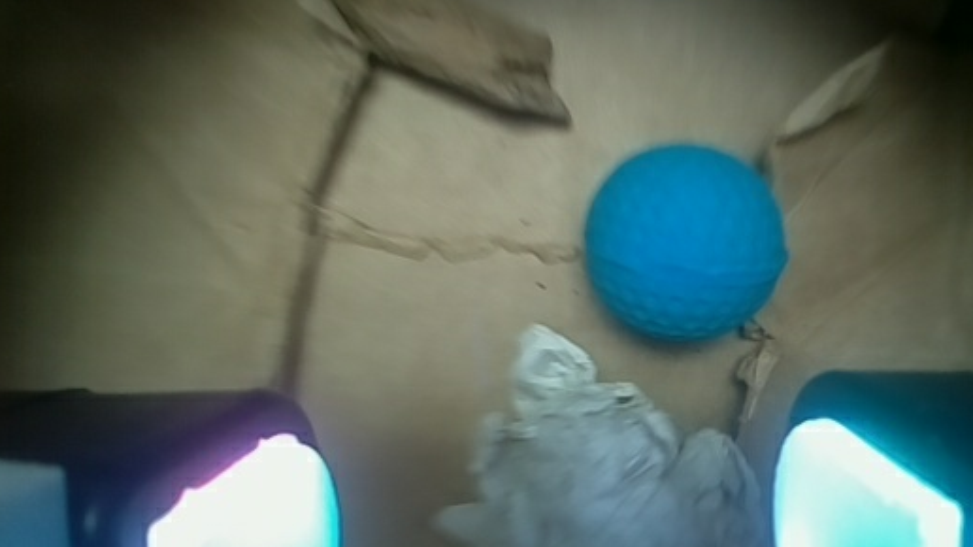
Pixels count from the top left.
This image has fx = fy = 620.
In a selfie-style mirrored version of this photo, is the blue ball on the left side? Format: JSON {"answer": "yes"}
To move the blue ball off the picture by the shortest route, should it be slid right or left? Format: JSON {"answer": "right"}
